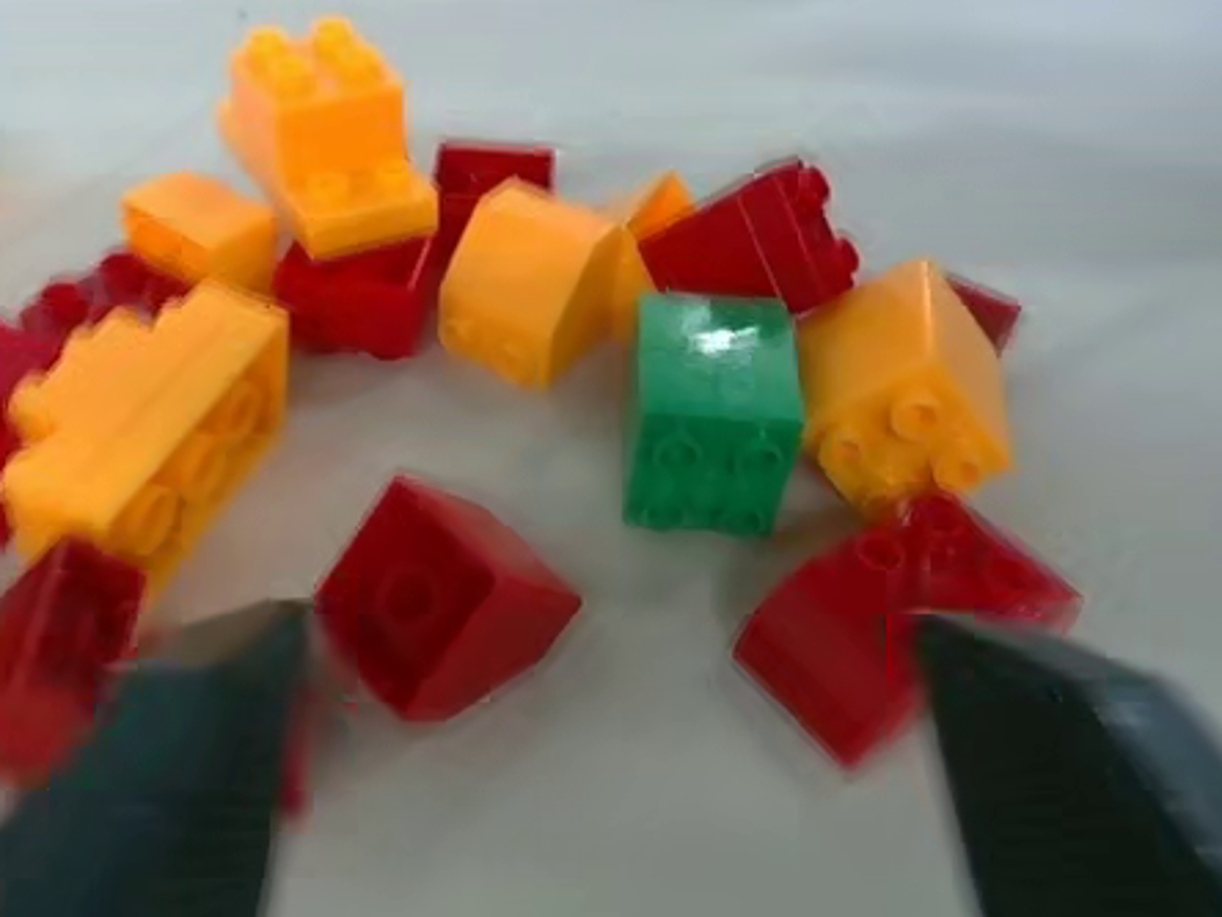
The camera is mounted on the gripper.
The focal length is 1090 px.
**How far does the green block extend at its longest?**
0.05 m

